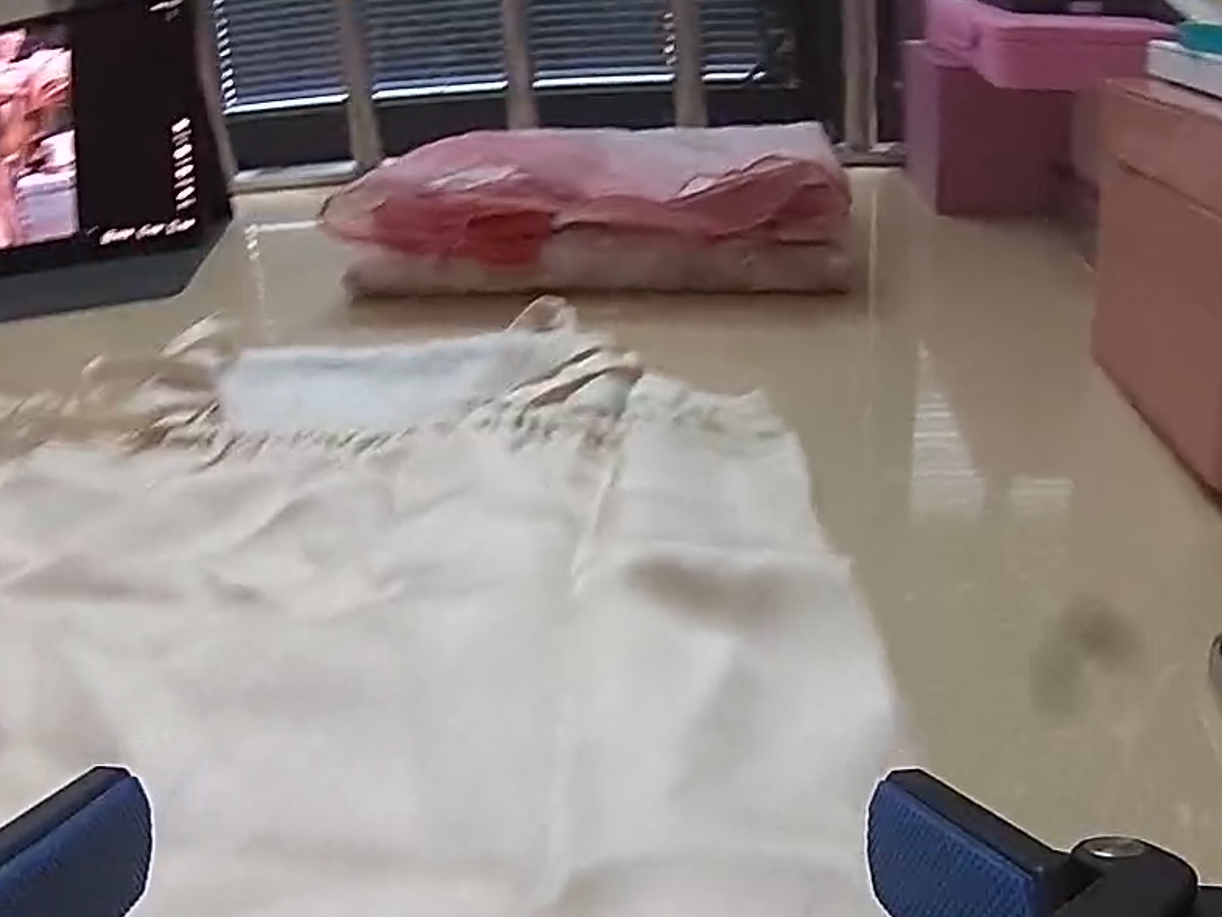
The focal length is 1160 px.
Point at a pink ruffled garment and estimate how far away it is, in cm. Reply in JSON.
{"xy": [508, 209], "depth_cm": 59.6}
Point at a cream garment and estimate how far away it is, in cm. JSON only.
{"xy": [491, 679], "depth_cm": 31.2}
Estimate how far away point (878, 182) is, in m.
0.784
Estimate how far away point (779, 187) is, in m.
0.569
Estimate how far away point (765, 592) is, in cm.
32.3
